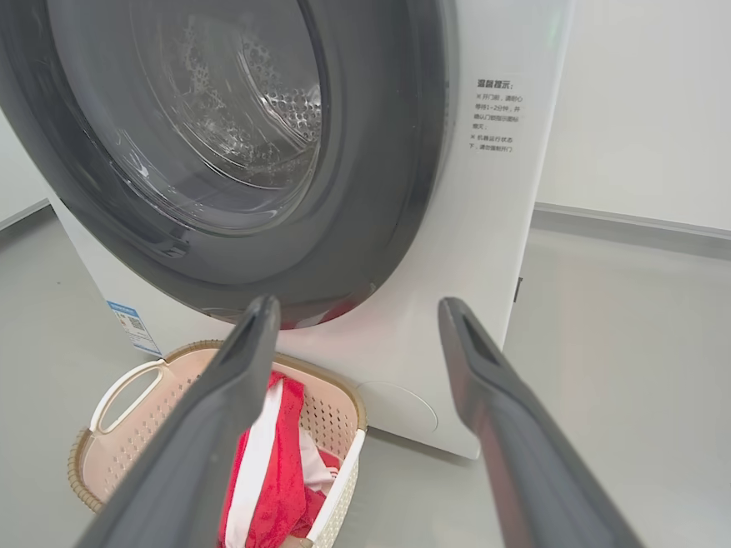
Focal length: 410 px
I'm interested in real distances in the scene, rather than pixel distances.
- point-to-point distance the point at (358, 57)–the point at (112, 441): 46.9 cm
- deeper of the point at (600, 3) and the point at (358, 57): The point at (600, 3)
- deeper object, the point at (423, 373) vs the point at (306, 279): The point at (423, 373)
